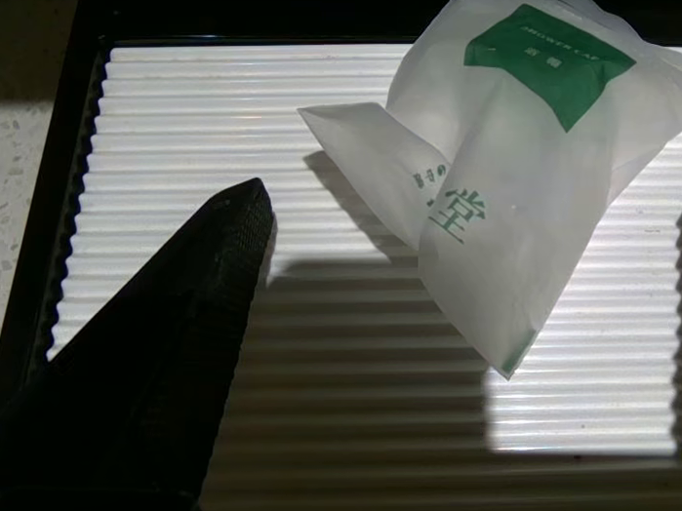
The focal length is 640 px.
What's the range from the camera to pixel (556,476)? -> approx. 12.5 centimeters
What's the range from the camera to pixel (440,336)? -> approx. 13.7 centimeters
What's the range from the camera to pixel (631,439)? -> approx. 12.6 centimeters
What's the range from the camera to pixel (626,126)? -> approx. 12.6 centimeters
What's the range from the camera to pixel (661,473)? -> approx. 12.2 centimeters
